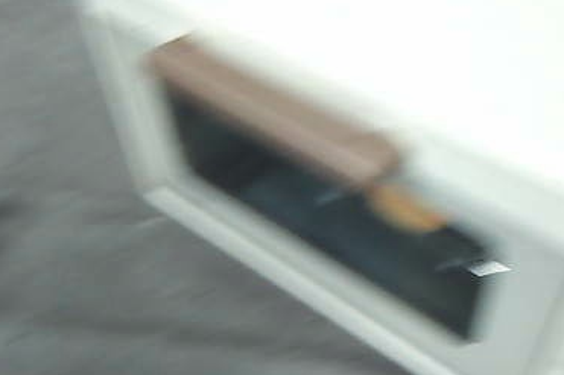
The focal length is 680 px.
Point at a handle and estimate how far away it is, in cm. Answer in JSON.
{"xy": [350, 154], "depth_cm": 27.3}
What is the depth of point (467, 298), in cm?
32.8
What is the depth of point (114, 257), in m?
0.497
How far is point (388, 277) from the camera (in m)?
0.369
